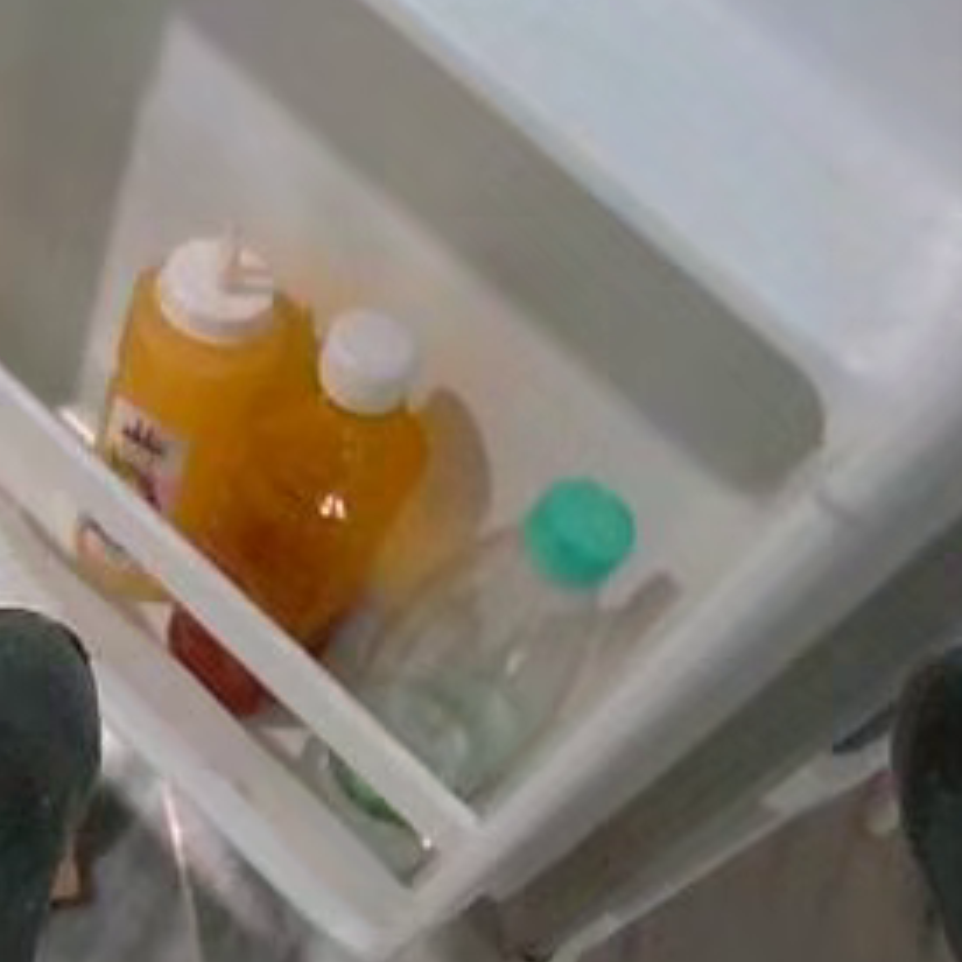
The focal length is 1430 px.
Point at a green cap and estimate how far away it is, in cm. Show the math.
Position in the image: (582, 522)
Edges: (537, 506), (622, 563)
Apparent size = √((622 − 537)² + (563 − 506)²) = 102 px
Real size ≈ 2.8 cm
Distance = focal length × real size ÷ apparent size = 1430 × 2.8 ÷ 102 = 39.3 cm
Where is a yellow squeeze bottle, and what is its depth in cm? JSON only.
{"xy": [211, 337], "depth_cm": 46.0}
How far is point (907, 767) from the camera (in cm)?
10.2
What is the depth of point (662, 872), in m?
0.450
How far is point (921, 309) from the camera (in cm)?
29.4
